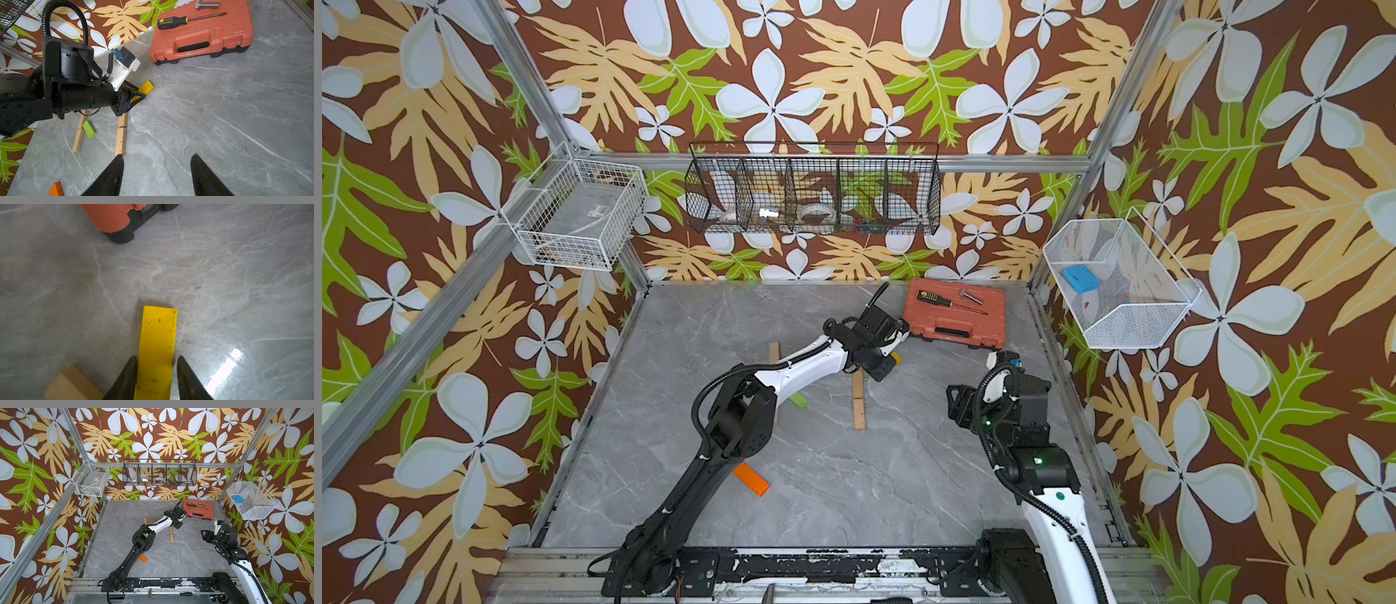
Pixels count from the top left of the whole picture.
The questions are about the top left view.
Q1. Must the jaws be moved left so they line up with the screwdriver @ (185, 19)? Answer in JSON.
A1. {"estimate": false}

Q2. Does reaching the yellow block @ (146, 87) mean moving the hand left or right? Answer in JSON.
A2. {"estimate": "left"}

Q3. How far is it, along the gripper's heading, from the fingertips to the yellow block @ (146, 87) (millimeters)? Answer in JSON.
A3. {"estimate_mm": 275}

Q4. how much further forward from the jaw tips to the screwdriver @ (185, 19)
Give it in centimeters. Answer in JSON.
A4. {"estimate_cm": 31.6}

